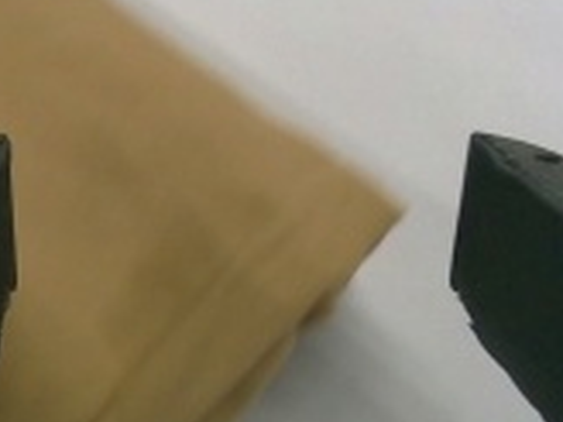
Pick the nearer of pixel (269, 331) and pixel (406, 231).
pixel (269, 331)
Is pixel (369, 327) out past 9.1 centimetres from the camera?
yes
I want to know how far pixel (286, 259) is from the camera. Roughly is fine. Say it as you would aloud.
thirteen centimetres
What's farther from the viewpoint: pixel (351, 15) or pixel (530, 420)?
pixel (351, 15)
What distance separates pixel (259, 361) from the camera? Roughly is fine. Say it as you would aloud.
fourteen centimetres
